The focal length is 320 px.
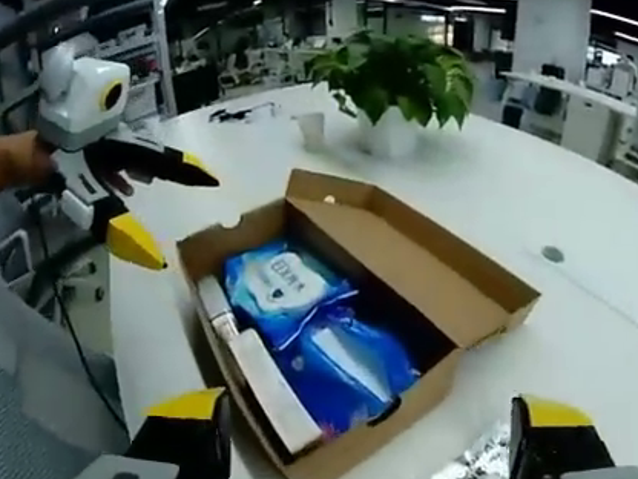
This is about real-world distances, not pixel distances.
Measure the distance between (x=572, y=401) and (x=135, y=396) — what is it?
463 mm

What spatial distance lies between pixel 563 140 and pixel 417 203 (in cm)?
284.4

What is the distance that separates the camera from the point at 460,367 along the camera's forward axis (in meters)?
0.285

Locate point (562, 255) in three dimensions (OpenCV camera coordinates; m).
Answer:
(0.369, 0.024, 0.396)

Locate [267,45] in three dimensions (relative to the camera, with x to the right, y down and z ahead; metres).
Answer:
(-1.119, -3.728, 5.444)

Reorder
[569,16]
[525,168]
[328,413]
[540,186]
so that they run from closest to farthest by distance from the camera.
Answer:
[328,413], [540,186], [525,168], [569,16]

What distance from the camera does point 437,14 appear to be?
15.920 ft

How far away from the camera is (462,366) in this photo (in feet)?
0.942

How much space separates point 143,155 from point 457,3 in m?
6.703

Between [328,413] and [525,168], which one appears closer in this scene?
[328,413]

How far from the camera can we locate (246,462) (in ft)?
0.762

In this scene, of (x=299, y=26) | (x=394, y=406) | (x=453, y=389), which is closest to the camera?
(x=394, y=406)

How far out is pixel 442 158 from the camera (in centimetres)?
70.3

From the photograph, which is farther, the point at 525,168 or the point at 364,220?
the point at 525,168

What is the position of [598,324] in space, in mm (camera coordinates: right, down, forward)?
(344, 108, 283)

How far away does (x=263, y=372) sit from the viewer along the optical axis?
240 millimetres

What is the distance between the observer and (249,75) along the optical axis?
521.8cm

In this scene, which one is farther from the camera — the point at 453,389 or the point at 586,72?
the point at 586,72

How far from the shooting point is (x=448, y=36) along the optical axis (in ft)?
16.195

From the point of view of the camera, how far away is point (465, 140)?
31.78 inches

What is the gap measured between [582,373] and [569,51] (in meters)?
5.644

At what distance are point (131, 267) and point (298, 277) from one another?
317 mm

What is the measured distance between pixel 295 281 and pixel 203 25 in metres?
6.422
